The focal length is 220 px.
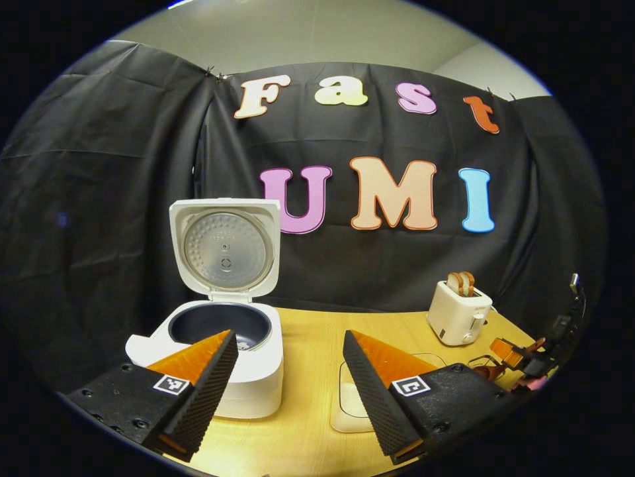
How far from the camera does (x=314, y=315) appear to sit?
683 mm

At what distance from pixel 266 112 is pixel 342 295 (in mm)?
979

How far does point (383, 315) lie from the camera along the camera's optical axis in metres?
0.690

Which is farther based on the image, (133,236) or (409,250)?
(409,250)

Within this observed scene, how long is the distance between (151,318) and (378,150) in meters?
1.102

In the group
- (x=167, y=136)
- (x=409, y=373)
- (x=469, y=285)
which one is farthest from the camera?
(x=167, y=136)

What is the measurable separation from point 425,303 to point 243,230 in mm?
753

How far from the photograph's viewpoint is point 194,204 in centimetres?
34.7

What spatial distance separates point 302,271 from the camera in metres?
0.823

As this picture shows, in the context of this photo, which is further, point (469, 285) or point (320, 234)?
point (320, 234)

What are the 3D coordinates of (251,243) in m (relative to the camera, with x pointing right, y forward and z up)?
(-0.130, 0.404, -0.011)

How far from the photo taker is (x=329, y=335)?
55.4 centimetres

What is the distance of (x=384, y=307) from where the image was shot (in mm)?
792

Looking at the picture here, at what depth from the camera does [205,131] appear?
0.781 m

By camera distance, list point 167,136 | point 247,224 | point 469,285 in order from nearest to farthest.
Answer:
point 247,224 → point 469,285 → point 167,136

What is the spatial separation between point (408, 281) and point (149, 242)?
985 millimetres

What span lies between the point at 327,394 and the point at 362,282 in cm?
52.5

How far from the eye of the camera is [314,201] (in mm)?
790

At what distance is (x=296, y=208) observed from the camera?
816 millimetres

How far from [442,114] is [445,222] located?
0.533 metres

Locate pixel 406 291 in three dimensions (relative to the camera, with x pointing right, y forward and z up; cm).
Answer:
(35.7, 76.5, -23.3)

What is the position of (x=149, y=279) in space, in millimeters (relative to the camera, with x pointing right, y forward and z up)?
(-596, 572, -164)

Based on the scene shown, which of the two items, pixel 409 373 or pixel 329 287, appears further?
pixel 329 287
